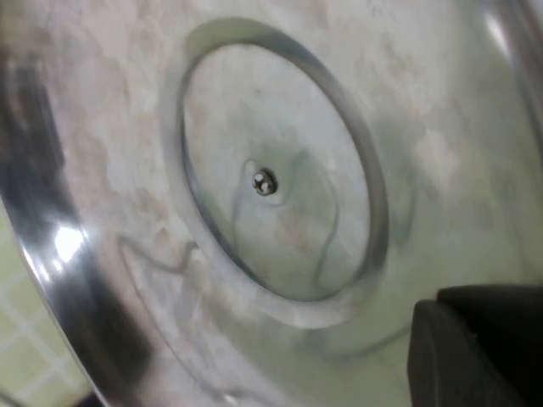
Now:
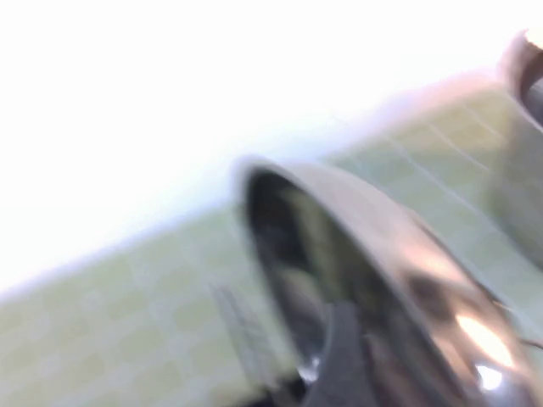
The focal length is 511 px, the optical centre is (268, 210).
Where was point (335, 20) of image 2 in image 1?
out of view
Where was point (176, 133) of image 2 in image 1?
out of view
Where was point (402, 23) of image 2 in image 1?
out of view
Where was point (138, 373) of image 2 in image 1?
out of view
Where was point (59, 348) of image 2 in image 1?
out of view
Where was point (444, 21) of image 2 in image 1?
out of view
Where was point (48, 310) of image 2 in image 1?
out of view
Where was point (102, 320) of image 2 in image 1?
out of view
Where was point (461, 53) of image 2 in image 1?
out of view
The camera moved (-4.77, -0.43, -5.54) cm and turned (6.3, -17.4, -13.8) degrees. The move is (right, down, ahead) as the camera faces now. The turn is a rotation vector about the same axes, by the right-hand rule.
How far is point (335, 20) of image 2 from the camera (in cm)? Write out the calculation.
Match in image 1: out of view, so can't triangulate
Depth ≈ 45.5 cm
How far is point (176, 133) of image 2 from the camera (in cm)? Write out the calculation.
Match in image 1: out of view, so can't triangulate
Depth ≈ 47.0 cm
